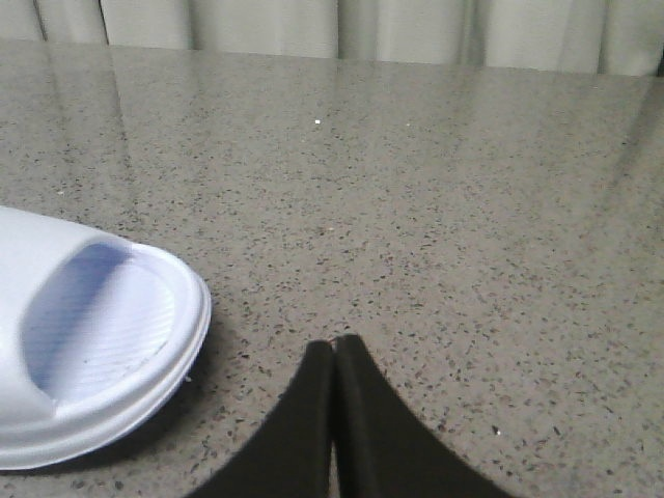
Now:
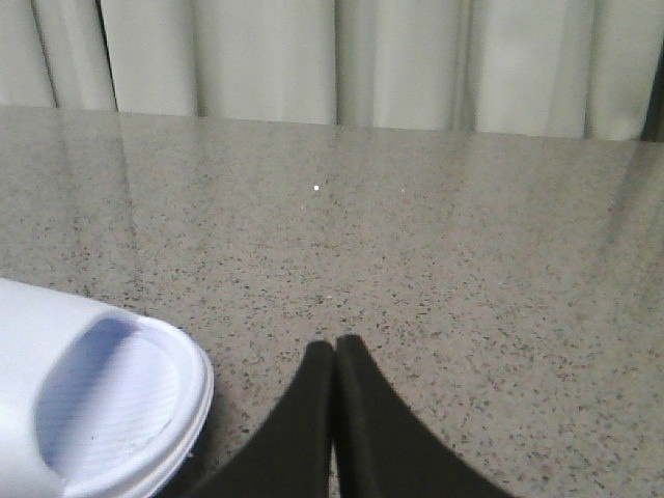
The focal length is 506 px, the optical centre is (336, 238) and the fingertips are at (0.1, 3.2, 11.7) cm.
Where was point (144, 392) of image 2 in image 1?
[139, 318]
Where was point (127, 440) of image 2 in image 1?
[120, 363]
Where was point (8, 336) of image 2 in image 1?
out of view
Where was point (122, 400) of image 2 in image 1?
[116, 326]
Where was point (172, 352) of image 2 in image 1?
[168, 279]
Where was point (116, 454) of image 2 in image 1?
[109, 377]
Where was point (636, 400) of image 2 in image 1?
[647, 329]
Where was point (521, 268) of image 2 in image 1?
[530, 200]
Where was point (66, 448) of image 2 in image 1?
[58, 371]
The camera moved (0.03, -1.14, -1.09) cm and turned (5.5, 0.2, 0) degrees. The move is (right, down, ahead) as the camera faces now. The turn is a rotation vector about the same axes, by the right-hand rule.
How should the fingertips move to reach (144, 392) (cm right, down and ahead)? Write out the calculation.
Same point in image 1: (139, 318)
Lens distortion: small
Corrected for the turn = (139, 318) rotated by (-5.5, -0.2, 0) degrees = (133, 369)
Parallax in y = 369 - 392 = -23 px
Pixels from centre = 369 - 238 = 131 px
Depth = (focal length * move down - pixels from centre * move ahead) / parallax = (506 * (-1.14) - 131 * (-1.09)) / (-23) = (-576.84 - (-142.79)) / (-23) = -434.05 / (-23) = 18.9 cm
Right of the camera = (x - centre x) * depth / focal length = (144 - 336) * 18.9 / 506 = -7.2 cm
Down from the camera = (y - centre y) * depth / focal length = (392 - 238) * 18.9 / 506 = 5.8 cm
Offset = (right, down, depth) - fingertips = (-7.2, 5.8, 18.9) - (0.1, 3.2, 11.7) = (-7.3, 2.6, 7.2) cm
Between the fingers? no
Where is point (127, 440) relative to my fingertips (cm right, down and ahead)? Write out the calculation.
Same point in image 1: (120, 363)
Lens distortion: small, but the parallax is too slight for a reliable depth
Depth ≈ 16.8 cm
Right of the camera = (x - centre x) * depth / focal length = (127 - 336) * 16.8 / 506 = -6.9 cm
Down from the camera = (y - centre y) * depth / focal length = (440 - 238) * 16.8 / 506 = 6.7 cm
Offset = (right, down, depth) - fingertips = (-6.9, 6.7, 16.8) - (0.1, 3.2, 11.7) = (-7.0, 3.5, 5.1) cm
Between the fingers? no
